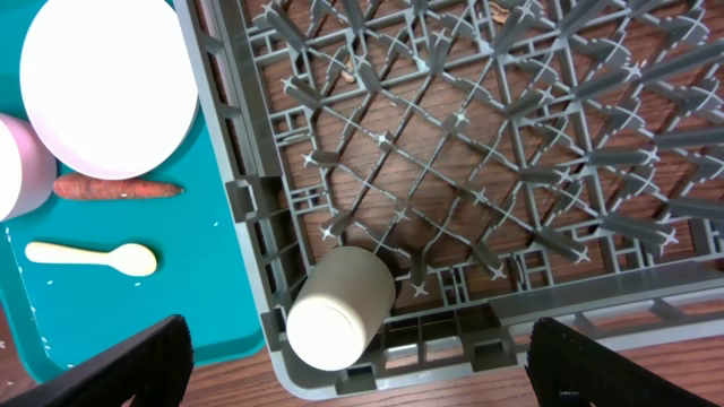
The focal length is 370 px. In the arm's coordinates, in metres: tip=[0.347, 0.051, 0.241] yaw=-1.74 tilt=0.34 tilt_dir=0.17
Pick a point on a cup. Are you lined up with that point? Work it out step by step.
Cup: at (345, 300)
Spot straight below the gripper: (391, 212)
Error right in the image ≈ -0.026 m
Error up in the image ≈ -0.047 m
Image right, in the arm's axes = (cos(yaw), sin(yaw)) = (cos(-1.74), sin(-1.74)) = (-0.168, -0.986)
Image up, in the arm's axes = (-sin(yaw), cos(yaw)) = (0.986, -0.168)
Move = error right × image right + error up × image up = -0.026 × (-0.168, -0.986) + (-0.047) × (0.986, -0.168) = (-0.042, 0.034) m
New position = tip + move = (0.347, 0.051) + (-0.042, 0.034) = (0.305, 0.085) m
Length of the move = √((-0.042)² + 0.034²) = 0.054 m
Lined up (within 0.02 m)? 0.054 ≥ 0.02, so no
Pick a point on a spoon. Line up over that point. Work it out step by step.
Spoon: at (131, 259)
Spot straight below the gripper: (391, 212)
Error right in the image ≈ -0.259 m
Error up in the image ≈ -0.052 m
Image right, in the arm's axes = (cos(yaw), sin(yaw)) = (cos(-1.74), sin(-1.74)) = (-0.168, -0.986)
Image up, in the arm's axes = (-sin(yaw), cos(yaw)) = (0.986, -0.168)
Move = error right × image right + error up × image up = -0.259 × (-0.168, -0.986) + (-0.052) × (0.986, -0.168) = (-0.008, 0.264) m
New position = tip + move = (0.347, 0.051) + (-0.008, 0.264) = (0.339, 0.315) m
Length of the move = √((-0.008)² + 0.264²) = 0.264 m
Lined up before the move (within 0.02 m)? 0.264 ≥ 0.02, so no
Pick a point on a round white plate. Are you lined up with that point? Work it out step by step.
Round white plate: at (109, 85)
Spot straight below the gripper: (391, 212)
Error right in the image ≈ -0.281 m
Error up in the image ≈ 0.121 m
Image right, in the arm's axes = (cos(yaw), sin(yaw)) = (cos(-1.74), sin(-1.74)) = (-0.168, -0.986)
Image up, in the arm's axes = (-sin(yaw), cos(yaw)) = (0.986, -0.168)
Move = error right × image right + error up × image up = -0.281 × (-0.168, -0.986) + 0.121 × (0.986, -0.168) = (0.167, 0.257) m
New position = tip + move = (0.347, 0.051) + (0.167, 0.257) = (0.514, 0.308) m
Length of the move = √(0.167² + 0.257²) = 0.306 m
Lined up (within 0.02 m)? 0.306 ≥ 0.02, so no
